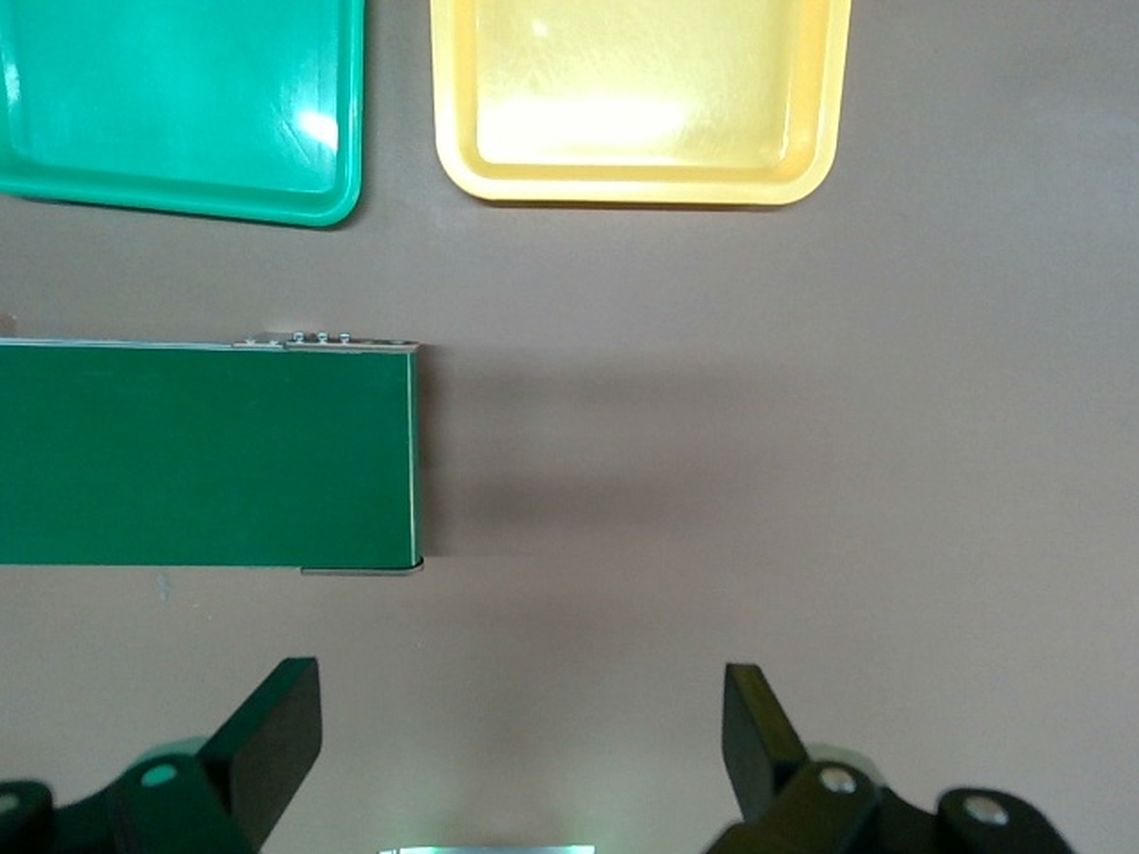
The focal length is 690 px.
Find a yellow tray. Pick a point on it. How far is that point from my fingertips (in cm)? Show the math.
Where the fingertips would meet: at (528, 680), depth ≈ 16.4 cm
Yellow tray: at (673, 102), depth ≈ 46.7 cm
Ahead = object depth − fingertip depth = 46.7 − 16.4 = 30.3 cm
Right of the fingertips ≈ 7.9 cm
Down from the fingertips ≈ -28.3 cm
Total distance = √(ahead² + right² + down²) = √(30.3² + 7.9² + (-28.3)²) = 42.2 cm
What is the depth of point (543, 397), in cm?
51.7
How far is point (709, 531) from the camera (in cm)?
55.0
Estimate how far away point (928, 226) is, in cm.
49.6
